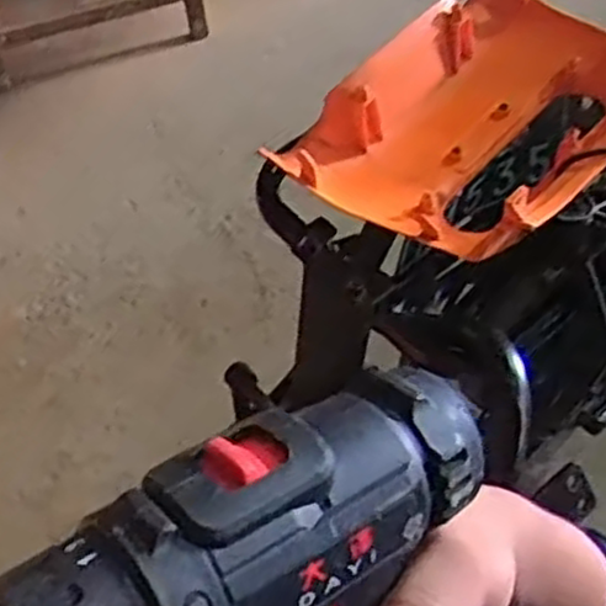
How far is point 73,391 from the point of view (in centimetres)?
122.9

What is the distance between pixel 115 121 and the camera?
1.607m

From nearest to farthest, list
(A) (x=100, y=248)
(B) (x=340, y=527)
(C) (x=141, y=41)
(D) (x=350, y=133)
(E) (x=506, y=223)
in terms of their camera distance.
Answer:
(B) (x=340, y=527) → (E) (x=506, y=223) → (D) (x=350, y=133) → (A) (x=100, y=248) → (C) (x=141, y=41)

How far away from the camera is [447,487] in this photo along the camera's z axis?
0.827ft

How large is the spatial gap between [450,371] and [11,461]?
83.1cm

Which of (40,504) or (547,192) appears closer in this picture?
(547,192)

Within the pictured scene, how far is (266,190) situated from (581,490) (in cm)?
27.2

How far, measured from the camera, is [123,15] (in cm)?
173.4

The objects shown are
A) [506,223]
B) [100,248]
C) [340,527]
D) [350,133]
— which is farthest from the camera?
[100,248]

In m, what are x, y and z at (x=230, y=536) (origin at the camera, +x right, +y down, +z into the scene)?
(-0.017, 0.055, 0.213)

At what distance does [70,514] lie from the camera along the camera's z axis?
44.37 inches

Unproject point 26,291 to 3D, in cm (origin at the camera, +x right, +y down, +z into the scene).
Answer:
(-44.0, -1.9, 141.6)

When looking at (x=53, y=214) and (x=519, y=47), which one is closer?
(x=519, y=47)

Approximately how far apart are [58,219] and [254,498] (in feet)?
4.494

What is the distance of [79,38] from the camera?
172.0cm

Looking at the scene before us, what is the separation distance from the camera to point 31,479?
3.896ft

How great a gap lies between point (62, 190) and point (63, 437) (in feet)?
1.686

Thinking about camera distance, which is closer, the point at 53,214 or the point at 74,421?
the point at 74,421

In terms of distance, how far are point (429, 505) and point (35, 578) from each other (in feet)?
0.343

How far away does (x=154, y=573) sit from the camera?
0.668 feet

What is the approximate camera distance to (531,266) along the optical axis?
554 mm

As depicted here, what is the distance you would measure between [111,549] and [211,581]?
2.4 centimetres

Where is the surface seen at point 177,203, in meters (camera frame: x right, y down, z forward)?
(-0.210, -0.167, 1.495)
